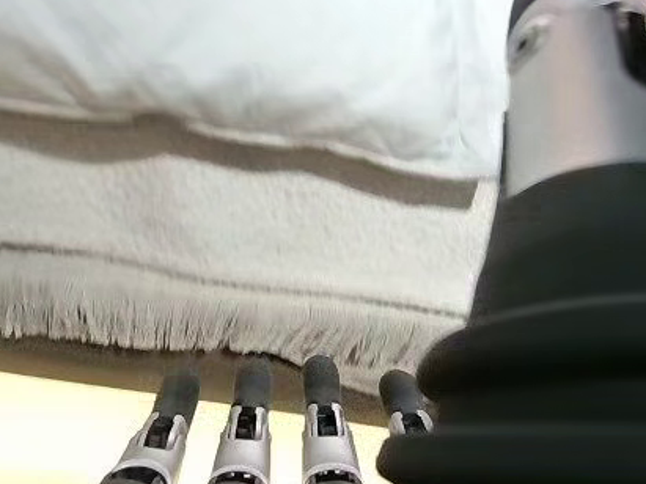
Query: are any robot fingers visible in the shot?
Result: Yes, robot fingers are visible along the bottom.
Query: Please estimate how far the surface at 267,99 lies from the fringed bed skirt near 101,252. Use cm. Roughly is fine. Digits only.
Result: 16
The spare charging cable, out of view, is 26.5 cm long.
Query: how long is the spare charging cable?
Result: 26.5 cm
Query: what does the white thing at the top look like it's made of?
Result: Some kind of fabric
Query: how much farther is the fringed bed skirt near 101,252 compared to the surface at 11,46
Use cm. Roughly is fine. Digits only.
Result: 8
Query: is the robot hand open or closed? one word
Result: Open
